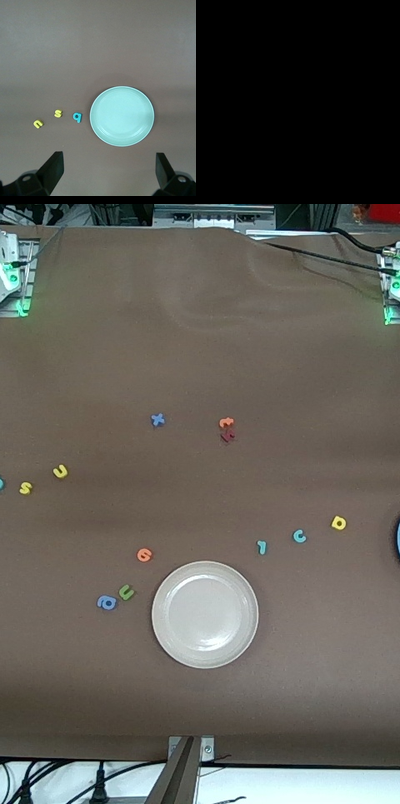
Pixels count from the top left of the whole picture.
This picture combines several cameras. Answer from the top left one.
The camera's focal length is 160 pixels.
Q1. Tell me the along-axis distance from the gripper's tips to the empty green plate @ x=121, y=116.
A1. 344 mm more.

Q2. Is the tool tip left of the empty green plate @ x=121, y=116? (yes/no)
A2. yes

